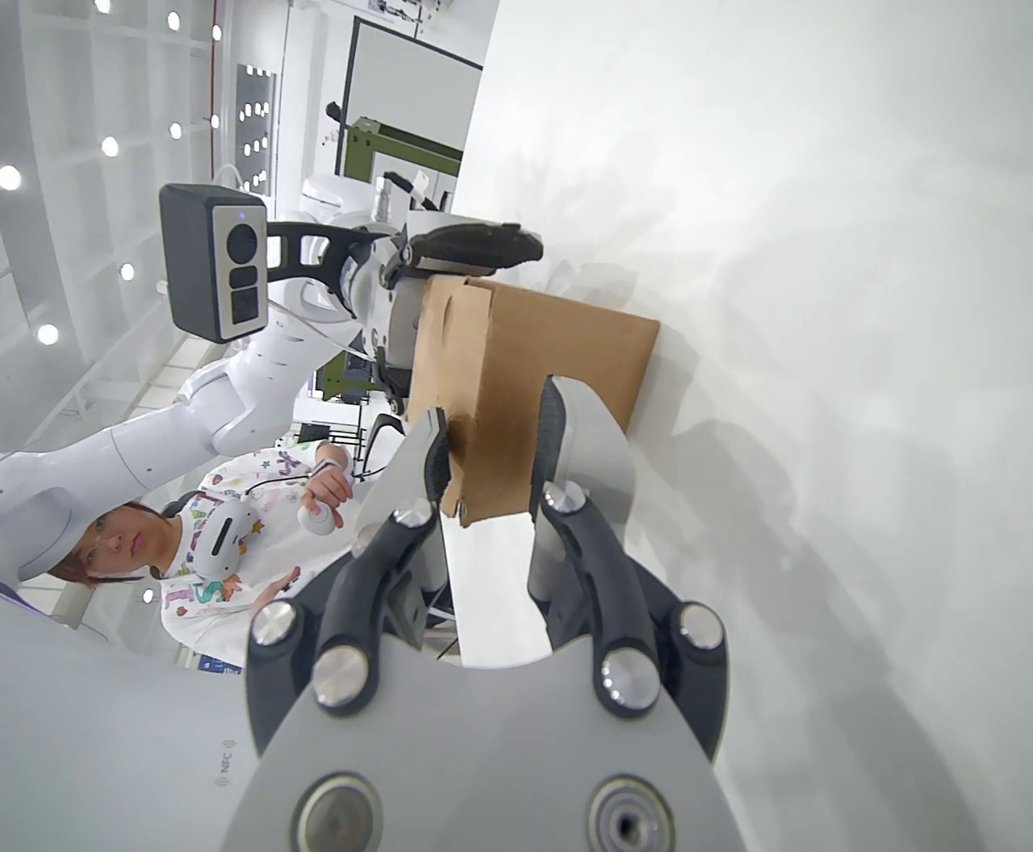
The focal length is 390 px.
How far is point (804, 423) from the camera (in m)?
0.098
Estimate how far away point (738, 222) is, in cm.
12.2
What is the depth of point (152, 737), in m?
0.301
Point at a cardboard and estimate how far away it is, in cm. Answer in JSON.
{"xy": [489, 344], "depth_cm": 12.2}
